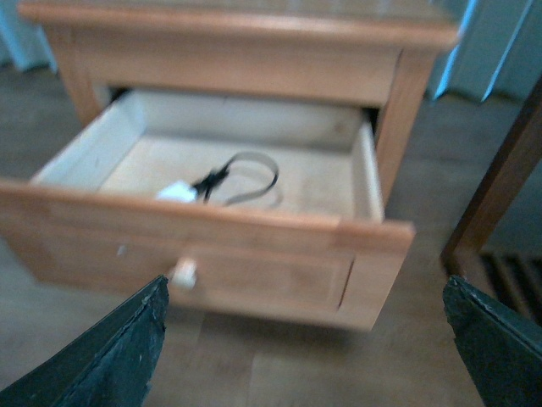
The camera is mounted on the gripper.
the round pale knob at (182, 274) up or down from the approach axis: down
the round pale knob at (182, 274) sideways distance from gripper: left by 8.6 centimetres
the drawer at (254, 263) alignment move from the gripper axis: left by 2.3 centimetres, down by 11.8 centimetres
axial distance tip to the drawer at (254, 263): 15.2 centimetres
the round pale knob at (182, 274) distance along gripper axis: 15.0 centimetres
